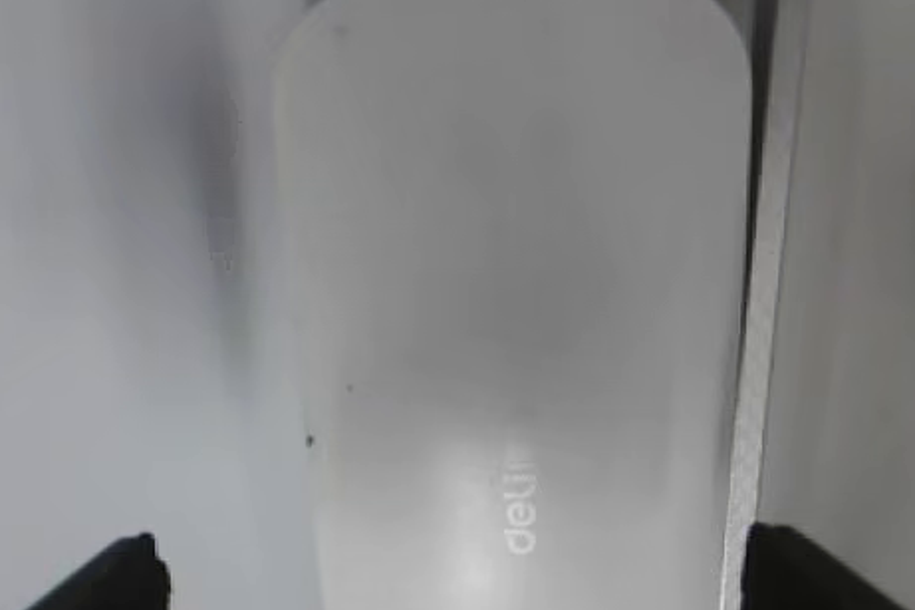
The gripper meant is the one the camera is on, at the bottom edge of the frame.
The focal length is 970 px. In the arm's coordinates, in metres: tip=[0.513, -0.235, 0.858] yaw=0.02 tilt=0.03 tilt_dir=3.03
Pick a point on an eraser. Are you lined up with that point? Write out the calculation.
Eraser: pixel (517, 370)
Spot straight below the gripper: (452, 506)
Offset right in the image: about 0.009 m
Offset up in the image: about 0.021 m
Image right, in the arm's axes = (cos(yaw), sin(yaw)) = (cos(0.02), sin(0.02)) = (1.000, 0.020)
Image up, in the arm's axes = (-sin(yaw), cos(yaw)) = (-0.020, 1.000)
Move = offset right * image right + offset up * image up = 0.009 * (1.000, 0.020) + 0.021 * (-0.020, 1.000) = (0.009, 0.021) m
Goal = tip + move = (0.513, -0.235) + (0.009, 0.021) = (0.522, -0.214) m
Distance to move = sqrt(0.009^2 + 0.021^2) = 0.023 m
Lined up (within 0.02 m)? 0.023 >= 0.02, so no
